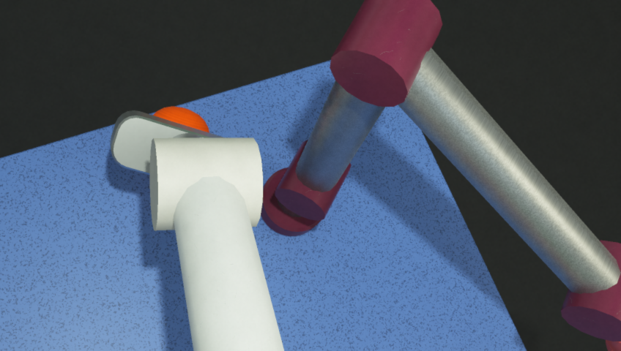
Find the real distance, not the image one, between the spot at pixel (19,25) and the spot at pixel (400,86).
1448 millimeters
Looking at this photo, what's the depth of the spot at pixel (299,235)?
979 millimeters
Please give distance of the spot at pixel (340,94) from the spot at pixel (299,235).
363 millimeters
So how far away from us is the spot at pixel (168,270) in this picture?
924 millimeters
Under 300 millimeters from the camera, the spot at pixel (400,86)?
no
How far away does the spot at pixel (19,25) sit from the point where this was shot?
1758 millimeters
